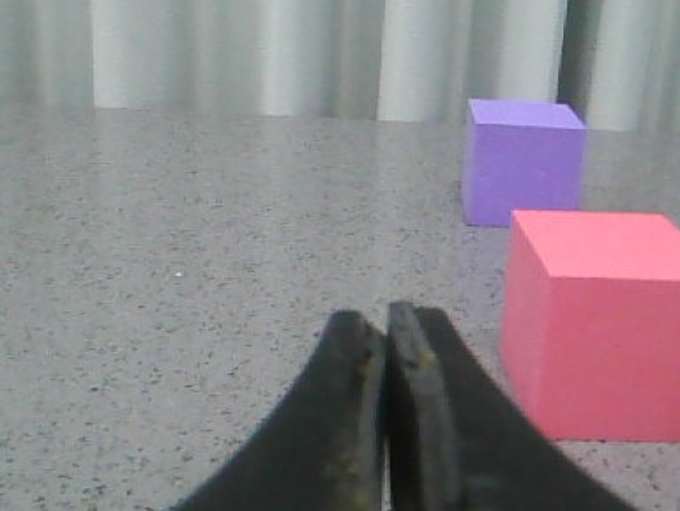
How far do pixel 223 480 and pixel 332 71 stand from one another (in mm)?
670

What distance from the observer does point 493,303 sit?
15.70 inches

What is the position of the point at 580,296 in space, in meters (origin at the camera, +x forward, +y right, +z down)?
(0.283, 0.079, 0.013)

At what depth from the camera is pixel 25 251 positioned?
1.435 ft

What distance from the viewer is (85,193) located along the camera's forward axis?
51.6cm

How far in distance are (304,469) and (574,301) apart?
0.219m

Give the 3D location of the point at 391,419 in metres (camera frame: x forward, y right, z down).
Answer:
(0.116, 0.007, 0.021)

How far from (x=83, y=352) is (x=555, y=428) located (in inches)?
7.11

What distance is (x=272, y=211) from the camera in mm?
502

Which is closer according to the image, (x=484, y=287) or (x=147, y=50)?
(x=484, y=287)

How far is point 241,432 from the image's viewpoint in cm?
30.1

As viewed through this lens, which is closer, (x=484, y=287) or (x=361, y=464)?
(x=361, y=464)

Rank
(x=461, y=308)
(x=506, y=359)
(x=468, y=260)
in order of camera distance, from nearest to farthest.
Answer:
(x=506, y=359), (x=461, y=308), (x=468, y=260)

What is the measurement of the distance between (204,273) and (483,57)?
0.389m

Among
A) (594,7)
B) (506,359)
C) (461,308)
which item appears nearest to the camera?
(506,359)

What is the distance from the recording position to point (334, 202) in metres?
0.518

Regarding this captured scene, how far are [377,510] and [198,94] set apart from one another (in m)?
0.677

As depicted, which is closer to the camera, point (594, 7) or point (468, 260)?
point (468, 260)

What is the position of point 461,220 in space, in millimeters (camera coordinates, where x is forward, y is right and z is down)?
(496, 70, -20)

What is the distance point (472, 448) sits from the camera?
8.2 cm

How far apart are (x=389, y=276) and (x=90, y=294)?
13.7 cm

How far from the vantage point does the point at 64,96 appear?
73.5cm

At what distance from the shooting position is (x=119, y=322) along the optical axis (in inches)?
14.59
